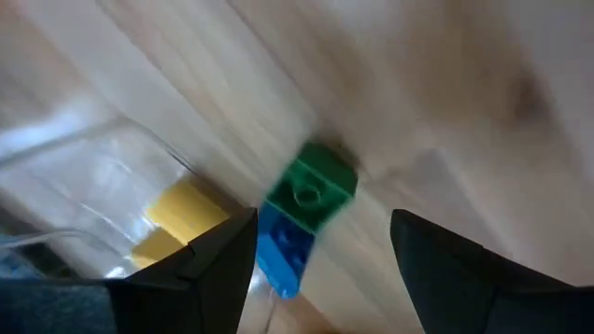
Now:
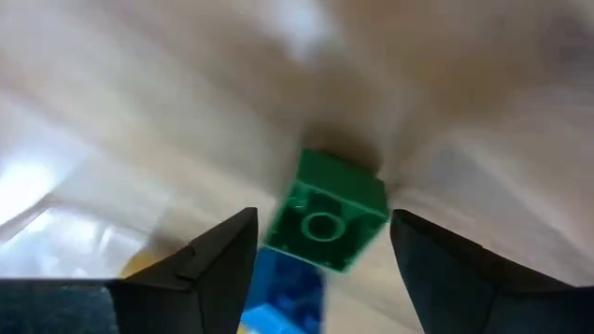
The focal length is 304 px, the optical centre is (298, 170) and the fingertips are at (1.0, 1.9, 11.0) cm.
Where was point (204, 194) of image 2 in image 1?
[238, 147]
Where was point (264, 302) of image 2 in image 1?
[268, 234]
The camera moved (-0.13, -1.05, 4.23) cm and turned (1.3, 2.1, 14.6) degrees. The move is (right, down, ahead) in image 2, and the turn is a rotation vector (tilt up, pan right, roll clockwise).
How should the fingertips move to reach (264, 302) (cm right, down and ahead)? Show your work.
Same point in image 1: (268, 234)
Lens distortion: small
With the camera's turn undone = (268, 234) rotated by (-1.3, -2.1, -14.6) degrees = (275, 248)
Shift in y = 248 - 302 = -54 px
Pixels from centre = 248 - 170 = 78 px
Depth = (focal length * move down - pixels from centre * move ahead) / shift = (304 * (-1.05) - 78 * 4.23) / (-54) = (-319.2 - 329.94) / (-54) = -649.14 / (-54) = 12.0 cm
Right of the camera = (x - centre x) * depth / focal length = (264 - 298) * 12.0 / 304 = -1.3 cm
Down from the camera = (y - centre y) * depth / focal length = (302 - 170) * 12.0 / 304 = 5.2 cm
Offset = (right, down, depth) - fingertips = (-1.3, 5.2, 12.0) - (1.0, 1.9, 11.0) = (-2.3, 3.3, 1.0) cm
If I closed now, would that point be between the fingertips? no
